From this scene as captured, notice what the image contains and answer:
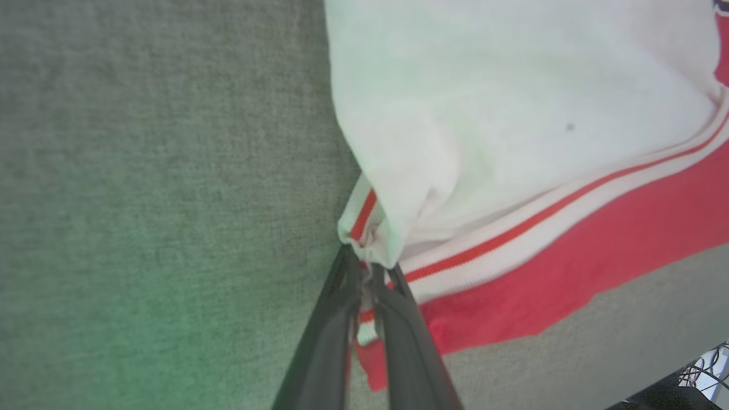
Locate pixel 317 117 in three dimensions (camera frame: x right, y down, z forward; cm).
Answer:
(-1.2, -2.3, 8.0)

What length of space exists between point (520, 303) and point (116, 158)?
0.467ft

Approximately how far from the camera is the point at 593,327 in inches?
6.30

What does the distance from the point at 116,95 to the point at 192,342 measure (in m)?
0.065

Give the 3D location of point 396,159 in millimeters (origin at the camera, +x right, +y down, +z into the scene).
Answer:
(9, -13, 86)

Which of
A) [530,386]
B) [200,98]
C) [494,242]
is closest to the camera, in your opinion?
[200,98]

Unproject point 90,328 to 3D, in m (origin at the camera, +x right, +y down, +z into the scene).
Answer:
(-0.070, 0.031, 0.074)

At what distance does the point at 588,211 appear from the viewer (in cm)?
12.0

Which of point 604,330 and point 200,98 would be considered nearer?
point 200,98

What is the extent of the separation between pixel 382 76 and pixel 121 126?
6.2cm

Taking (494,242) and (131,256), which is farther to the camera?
(494,242)

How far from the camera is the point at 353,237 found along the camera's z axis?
9.0cm

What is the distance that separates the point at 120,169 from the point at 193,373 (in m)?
0.061

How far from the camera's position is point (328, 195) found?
8.6cm

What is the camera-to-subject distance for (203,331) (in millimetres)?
84

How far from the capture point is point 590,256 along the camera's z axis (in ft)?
0.430

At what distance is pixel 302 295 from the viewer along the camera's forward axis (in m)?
0.091

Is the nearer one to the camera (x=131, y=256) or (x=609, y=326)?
(x=131, y=256)

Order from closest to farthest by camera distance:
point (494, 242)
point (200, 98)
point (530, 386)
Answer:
point (200, 98) < point (494, 242) < point (530, 386)

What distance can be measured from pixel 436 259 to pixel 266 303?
0.187ft

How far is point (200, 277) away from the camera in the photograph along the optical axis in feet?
0.261

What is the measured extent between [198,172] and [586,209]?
13.9cm

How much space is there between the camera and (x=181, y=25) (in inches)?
2.60
